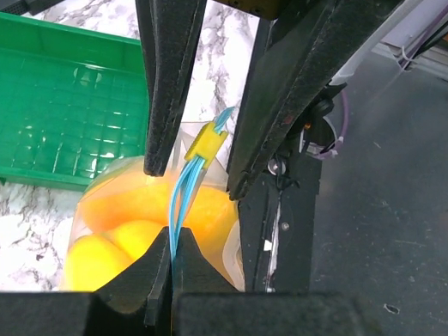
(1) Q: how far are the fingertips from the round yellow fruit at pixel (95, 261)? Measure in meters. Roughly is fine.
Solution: 0.06
